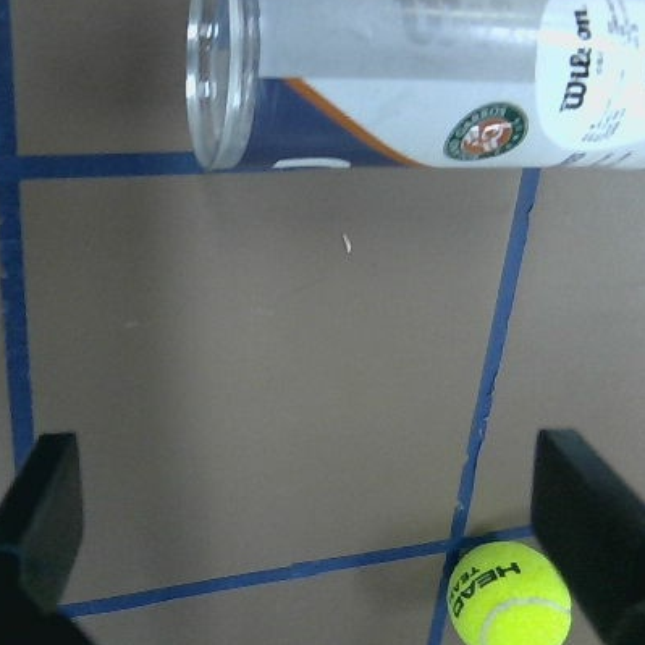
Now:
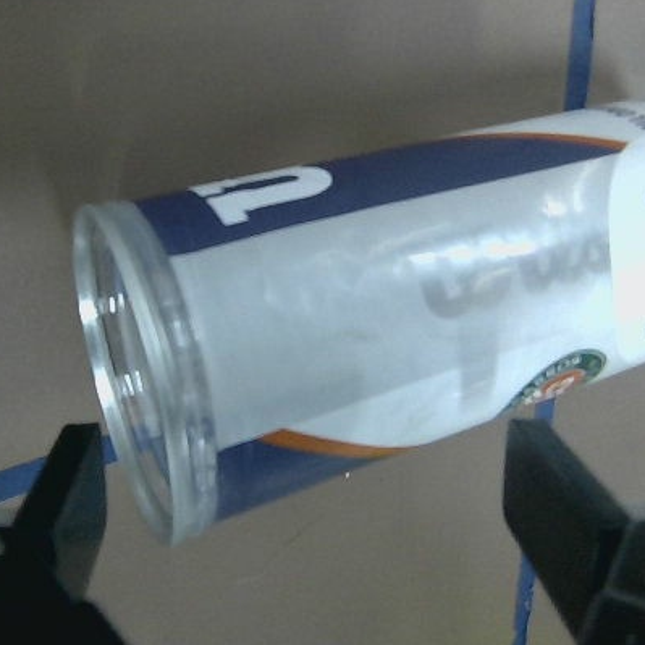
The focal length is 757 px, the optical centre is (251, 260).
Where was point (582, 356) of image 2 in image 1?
[508, 109]
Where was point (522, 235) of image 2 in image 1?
[477, 10]
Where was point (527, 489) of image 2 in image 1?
on the gripper
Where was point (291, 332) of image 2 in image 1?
[315, 20]
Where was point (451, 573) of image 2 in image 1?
[421, 368]
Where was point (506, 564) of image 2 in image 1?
[469, 381]
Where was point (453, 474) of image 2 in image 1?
[433, 278]
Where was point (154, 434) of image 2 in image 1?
[223, 80]
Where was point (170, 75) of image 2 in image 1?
out of view
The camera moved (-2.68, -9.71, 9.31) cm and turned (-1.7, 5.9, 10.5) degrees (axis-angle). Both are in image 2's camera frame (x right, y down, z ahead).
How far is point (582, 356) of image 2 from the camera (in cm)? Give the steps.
In image 1: (508, 109)
Lens distortion: small
Without the rotation = (508, 109) rotated by (1.7, -5.9, -10.5) degrees = (393, 53)
Shift in y = 53 - 356 = -303 px
Pixels from centre = 53 - 260 = -207 px
Depth = (focal length · move down - pixels from centre · move ahead) / shift = (757 · (-9.71) - (-207) · 9.31) / (-303) = (-7350.47 - (-1927.17)) / (-303) = -5423.3 / (-303) = 17.9 cm
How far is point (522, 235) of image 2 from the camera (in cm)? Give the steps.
In image 1: (477, 10)
Lens distortion: small
Without the rotation = (477, 10) rotated by (1.7, -5.9, -10.5) degrees = (346, -39)
Shift in y = -39 - 235 = -274 px
Pixels from centre = -39 - 260 = -299 px
Depth = (focal length · move down - pixels from centre · move ahead) / shift = (757 · (-9.71) - (-299) · 9.31) / (-274) = (-7350.47 - (-2783.69)) / (-274) = -4566.78 / (-274) = 16.7 cm
